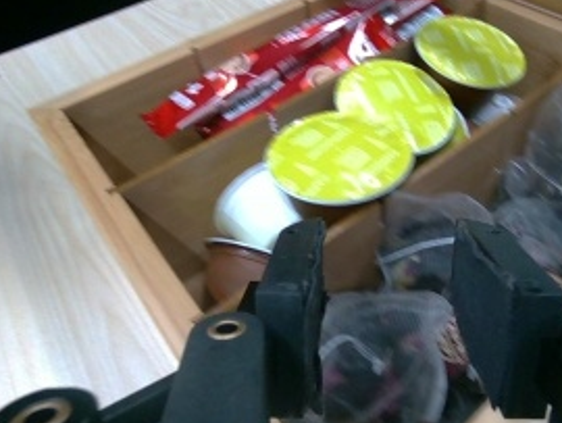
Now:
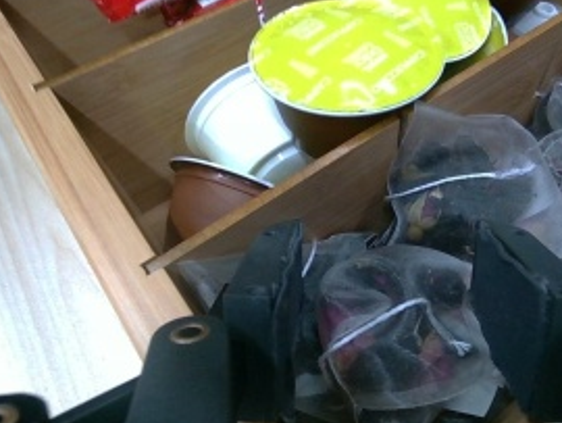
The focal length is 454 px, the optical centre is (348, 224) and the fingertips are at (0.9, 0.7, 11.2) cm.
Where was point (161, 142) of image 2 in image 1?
[196, 227]
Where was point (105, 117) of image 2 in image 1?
[155, 210]
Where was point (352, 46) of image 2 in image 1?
[342, 150]
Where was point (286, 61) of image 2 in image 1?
[293, 164]
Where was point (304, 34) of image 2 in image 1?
[306, 142]
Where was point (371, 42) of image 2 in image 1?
[356, 146]
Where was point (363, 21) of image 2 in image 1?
[349, 130]
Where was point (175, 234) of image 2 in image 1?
[211, 299]
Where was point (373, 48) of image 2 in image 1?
[358, 151]
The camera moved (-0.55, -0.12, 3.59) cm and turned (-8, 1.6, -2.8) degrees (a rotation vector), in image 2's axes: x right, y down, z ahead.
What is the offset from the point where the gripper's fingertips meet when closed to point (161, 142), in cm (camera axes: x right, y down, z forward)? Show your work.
Match in image 1: (196, 227)
Lens distortion: small
Without the rotation = (196, 227) rotated by (8, -1.6, 2.8) degrees = (182, 155)
Parallax in x = 182 - 161 = 21 px
Pixels from centre = 182 - 348 = -166 px
Depth = (focal length · move right - pixels from centre · move ahead) / parallax = (454 · (-0.55) - (-166) · 3.59) / 21 = (-249.7 - (-595.94)) / 21 = 346.24 / 21 = 16.5 cm
Right of the camera = (x - centre x) · depth / focal length = (161 - 348) · 16.5 / 454 = -6.8 cm
Down from the camera = (y - centre y) · depth / focal length = (142 - 224) · 16.5 / 454 = -3.0 cm
From the fingertips = (right, down, depth) - fingertips = (-6.8, -3.0, 16.5) - (0.9, 0.7, 11.2) = (-7.7, -3.7, 5.3) cm
Between the fingers? no
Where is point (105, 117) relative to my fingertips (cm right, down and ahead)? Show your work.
Match in image 1: (155, 210)
Lens distortion: small
Without the rotation = (155, 210) rotated by (8, -1.6, 2.8) degrees = (139, 135)
Parallax in x = 139 - 105 = 34 px
Pixels from centre = 139 - 348 = -209 px
Depth = (focal length · move right - pixels from centre · move ahead) / parallax = (454 · (-0.55) - (-209) · 3.59) / 34 = (-249.7 - (-750.31)) / 34 = 500.61 / 34 = 14.7 cm
Right of the camera = (x - centre x) · depth / focal length = (105 - 348) · 14.7 / 454 = -7.9 cm
Down from the camera = (y - centre y) · depth / focal length = (117 - 224) · 14.7 / 454 = -3.5 cm
From the fingertips = (right, down, depth) - fingertips = (-7.9, -3.5, 14.7) - (0.9, 0.7, 11.2) = (-8.8, -4.2, 3.5) cm
Between the fingers? no
